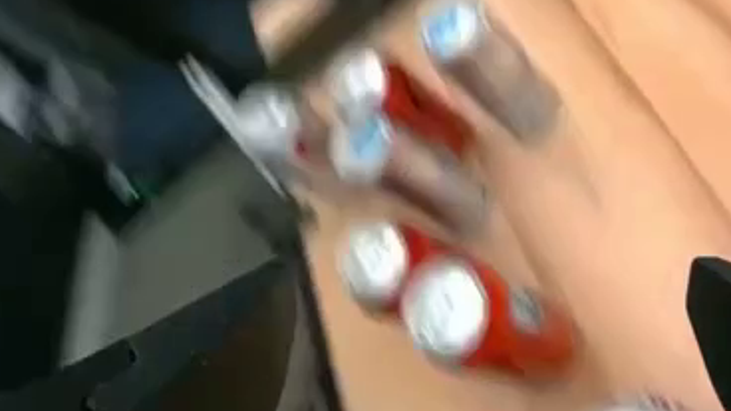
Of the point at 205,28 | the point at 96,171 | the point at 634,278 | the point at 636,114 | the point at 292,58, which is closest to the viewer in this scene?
the point at 634,278

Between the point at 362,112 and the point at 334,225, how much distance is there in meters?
0.19

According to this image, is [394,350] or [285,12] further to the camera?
[285,12]

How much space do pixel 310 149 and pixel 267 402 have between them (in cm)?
46.2

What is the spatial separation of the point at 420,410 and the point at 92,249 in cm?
234.9

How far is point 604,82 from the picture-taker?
48.5 cm

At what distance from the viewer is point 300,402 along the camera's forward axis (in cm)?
56.0

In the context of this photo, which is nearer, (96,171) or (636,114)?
(636,114)

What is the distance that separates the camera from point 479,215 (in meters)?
0.51

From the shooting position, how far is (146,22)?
635 mm

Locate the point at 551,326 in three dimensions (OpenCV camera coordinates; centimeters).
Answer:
(11.8, 7.6, 40.0)

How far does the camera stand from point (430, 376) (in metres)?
0.50

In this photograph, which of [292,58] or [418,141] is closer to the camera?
[418,141]

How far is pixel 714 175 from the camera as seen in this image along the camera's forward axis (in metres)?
0.41

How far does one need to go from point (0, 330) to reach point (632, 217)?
2238mm

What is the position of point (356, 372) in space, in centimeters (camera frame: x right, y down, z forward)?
(-0.6, 13.9, 54.9)

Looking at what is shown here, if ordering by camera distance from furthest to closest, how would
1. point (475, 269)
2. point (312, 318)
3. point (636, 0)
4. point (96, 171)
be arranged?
point (96, 171) → point (312, 318) → point (636, 0) → point (475, 269)

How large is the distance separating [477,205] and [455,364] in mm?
169

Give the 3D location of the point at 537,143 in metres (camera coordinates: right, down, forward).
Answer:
(0.140, -0.050, 0.508)

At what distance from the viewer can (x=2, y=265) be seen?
2.29 meters

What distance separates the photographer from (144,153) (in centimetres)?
87.2

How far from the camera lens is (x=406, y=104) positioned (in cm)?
48.3

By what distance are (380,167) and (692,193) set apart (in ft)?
0.70
